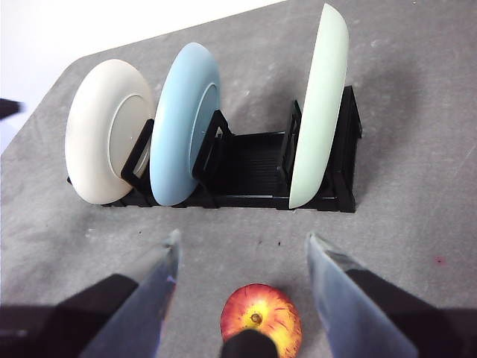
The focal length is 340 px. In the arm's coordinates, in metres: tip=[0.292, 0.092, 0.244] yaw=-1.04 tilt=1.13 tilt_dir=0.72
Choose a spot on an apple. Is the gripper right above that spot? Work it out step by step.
Apple: at (262, 317)
Going straight down, the gripper lands: below the image
Gap right in the image: about -0.050 m
Gap up in the image: about 0.034 m
Image right, in the arm's axes = (cos(yaw), sin(yaw)) = (cos(-1.04), sin(-1.04)) = (0.506, -0.862)
Image up, in the arm's axes = (-sin(yaw), cos(yaw)) = (0.862, 0.506)
Move = gap right * image right + gap up * image up = -0.050 * (0.506, -0.862) + 0.034 * (0.862, 0.506) = (0.004, 0.060) m
Target = tip + move = (0.292, 0.092) + (0.004, 0.060) = (0.296, 0.152) m
Distance to move = sqrt(0.004^2 + 0.060^2) = 0.060 m
Lined up (within 0.02 m)? 0.060 >= 0.02, so no
